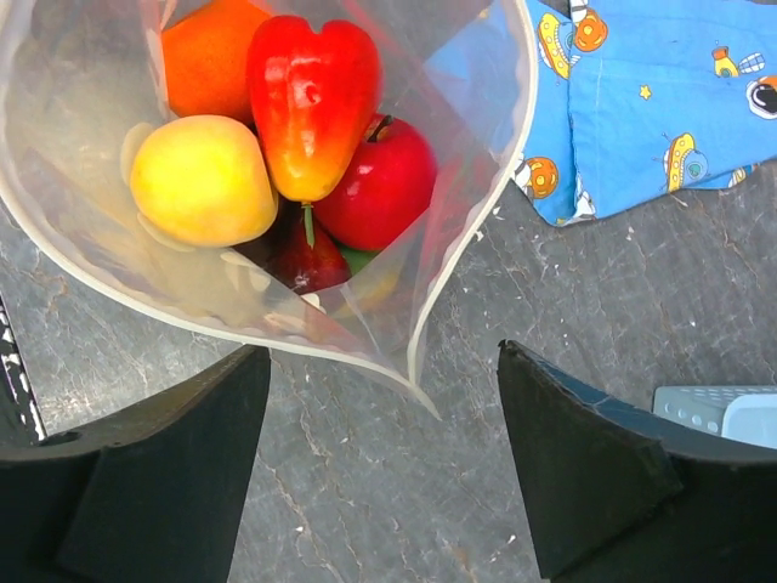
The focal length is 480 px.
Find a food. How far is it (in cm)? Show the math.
Pixel: (200, 187)
Opposite edges: (177, 121), (224, 246)
Apparent span = sqrt((224 - 177)**2 + (246 - 121)**2) = 134 px
Real span ~ 5.6 cm
Depth = focal length * real span / apparent span = 480 * 5.6 / 134 = 20.1 cm
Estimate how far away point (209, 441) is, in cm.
9.9
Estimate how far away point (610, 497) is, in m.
0.075
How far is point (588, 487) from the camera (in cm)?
8.4
